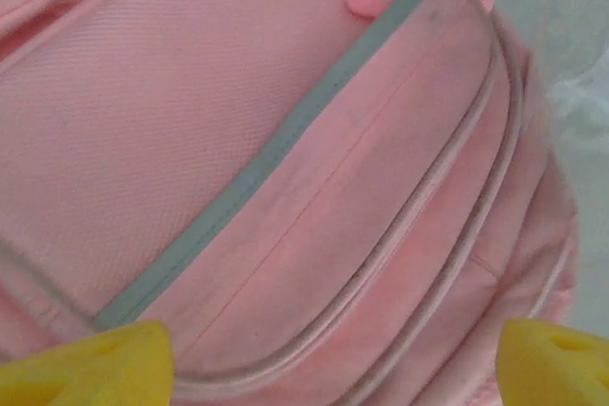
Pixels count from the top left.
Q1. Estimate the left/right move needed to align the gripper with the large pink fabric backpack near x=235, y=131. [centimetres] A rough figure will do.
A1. Around 4 centimetres to the left.

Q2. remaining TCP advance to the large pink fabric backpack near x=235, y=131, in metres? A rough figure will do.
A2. Looks like 0.12 metres.

